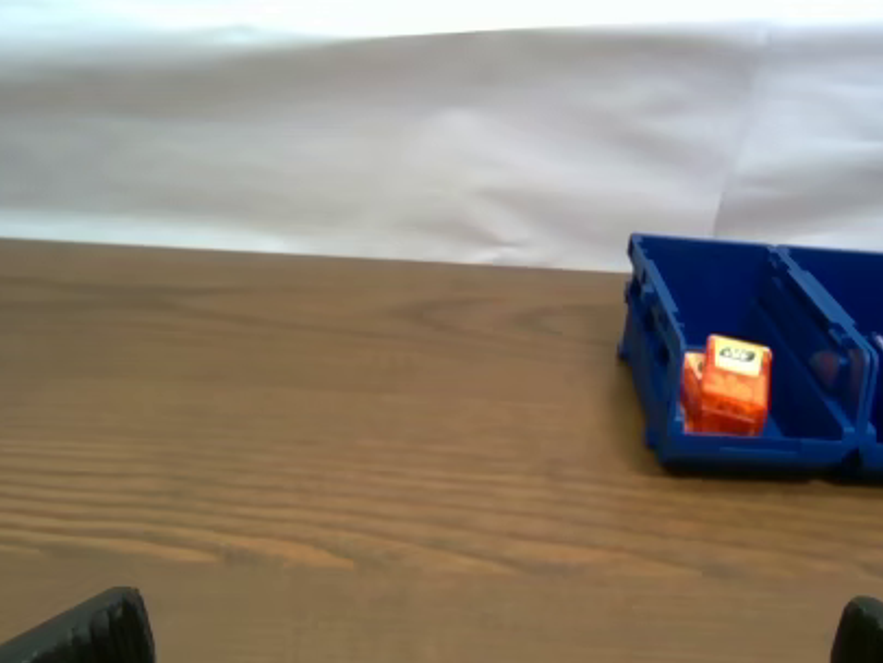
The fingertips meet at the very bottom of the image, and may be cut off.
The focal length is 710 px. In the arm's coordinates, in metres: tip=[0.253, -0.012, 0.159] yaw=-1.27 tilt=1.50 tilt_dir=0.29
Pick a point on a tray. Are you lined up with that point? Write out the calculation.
Tray: pixel (755, 448)
Spot straight below the gripper: below the image
Gap right in the image ≈ 0.145 m
Gap up in the image ≈ 0.248 m
Image right, in the arm's axes = (cos(yaw), sin(yaw)) = (cos(-1.27), sin(-1.27)) = (0.296, -0.955)
Image up, in the arm's axes = (-sin(yaw), cos(yaw)) = (0.955, 0.296)
Move = gap right * image right + gap up * image up = 0.145 * (0.296, -0.955) + 0.248 * (0.955, 0.296) = (0.280, -0.065) m
Target = tip + move = (0.253, -0.012) + (0.280, -0.065) = (0.533, -0.077) m
Length of the move = sqrt(0.280^2 + (-0.065)^2) = 0.287 m
Lined up (within 0.02 m)? 0.287 >= 0.02, so no
